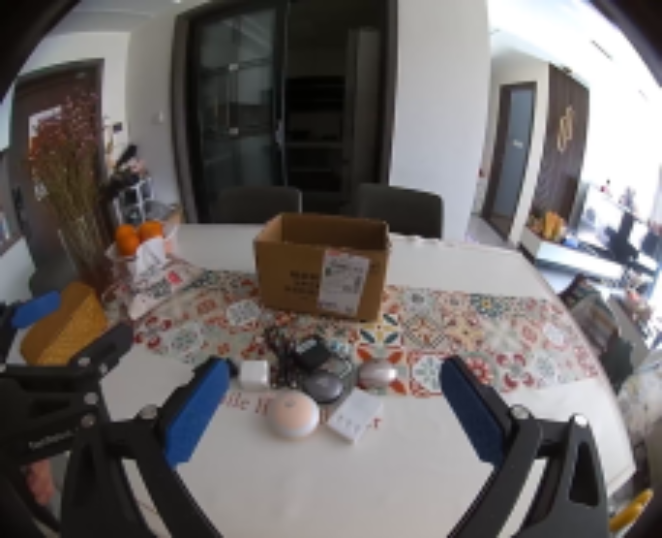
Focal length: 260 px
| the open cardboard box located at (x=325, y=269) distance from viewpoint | 17 in. |
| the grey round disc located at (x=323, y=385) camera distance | 14 in. |
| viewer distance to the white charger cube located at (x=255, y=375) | 14 in. |
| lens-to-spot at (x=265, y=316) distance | 20 in. |
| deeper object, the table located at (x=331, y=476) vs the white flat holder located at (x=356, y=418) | The white flat holder. |
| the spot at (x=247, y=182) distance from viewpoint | 67 in. |
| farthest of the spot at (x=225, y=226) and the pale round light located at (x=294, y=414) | The spot at (x=225, y=226). |
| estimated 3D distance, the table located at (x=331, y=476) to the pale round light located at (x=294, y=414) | 4 in. |
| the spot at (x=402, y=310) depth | 21 in. |
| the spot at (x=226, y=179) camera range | 67 in. |
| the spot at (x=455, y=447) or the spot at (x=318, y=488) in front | The spot at (x=318, y=488). |
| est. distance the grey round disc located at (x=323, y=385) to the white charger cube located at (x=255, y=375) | 4 in. |
